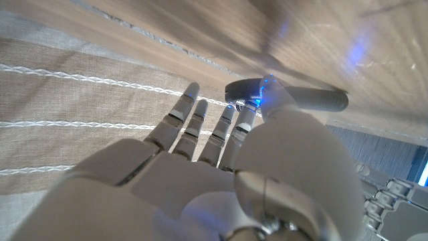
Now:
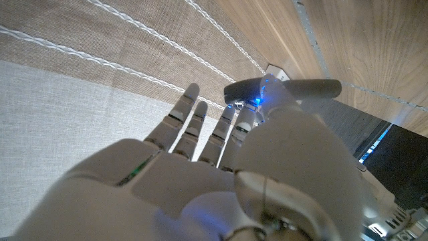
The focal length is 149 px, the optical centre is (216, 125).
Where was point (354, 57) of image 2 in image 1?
[347, 116]
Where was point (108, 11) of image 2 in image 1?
[143, 128]
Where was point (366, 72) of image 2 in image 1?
[367, 123]
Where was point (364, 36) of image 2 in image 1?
[346, 110]
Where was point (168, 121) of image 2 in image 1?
on the gripper
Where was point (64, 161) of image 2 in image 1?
out of view
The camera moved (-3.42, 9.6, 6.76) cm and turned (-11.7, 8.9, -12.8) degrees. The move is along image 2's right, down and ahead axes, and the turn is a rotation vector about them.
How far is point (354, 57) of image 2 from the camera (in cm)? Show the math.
Same point in image 1: (347, 116)
Lens distortion: small, but non-square pixels can throw off triangulation
Estimated depth ≈ 29.6 cm
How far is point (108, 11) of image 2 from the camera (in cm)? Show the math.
Same point in image 1: (143, 128)
Lens distortion: small, but non-square pixels can throw off triangulation
Estimated depth ≈ 31.9 cm
